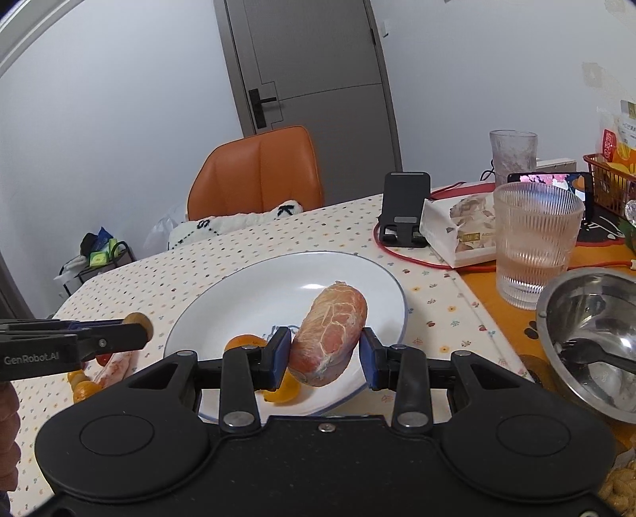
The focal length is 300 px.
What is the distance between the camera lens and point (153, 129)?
141.1 cm

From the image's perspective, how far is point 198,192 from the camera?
0.846 meters

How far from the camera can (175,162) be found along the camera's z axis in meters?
1.530

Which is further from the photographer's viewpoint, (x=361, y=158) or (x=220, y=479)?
(x=361, y=158)

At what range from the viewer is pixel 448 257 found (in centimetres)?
29.3

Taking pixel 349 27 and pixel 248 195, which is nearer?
pixel 248 195

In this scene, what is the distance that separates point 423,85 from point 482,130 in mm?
460

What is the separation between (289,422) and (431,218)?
0.985ft

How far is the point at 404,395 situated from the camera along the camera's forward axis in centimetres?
6.7

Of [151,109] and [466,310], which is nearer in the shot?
[466,310]

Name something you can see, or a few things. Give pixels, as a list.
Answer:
- steel bowl [591,333]
- ribbed glass [534,253]

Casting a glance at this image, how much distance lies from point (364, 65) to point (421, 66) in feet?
1.617

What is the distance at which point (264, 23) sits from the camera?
4.038ft

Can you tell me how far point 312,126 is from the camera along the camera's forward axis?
1.564 metres

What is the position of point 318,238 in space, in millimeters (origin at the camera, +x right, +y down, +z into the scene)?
(-13, -35, 433)

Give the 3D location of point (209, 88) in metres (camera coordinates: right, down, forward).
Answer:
(-0.664, -0.985, 1.372)

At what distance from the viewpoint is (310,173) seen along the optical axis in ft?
2.271

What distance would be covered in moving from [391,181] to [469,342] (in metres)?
0.260
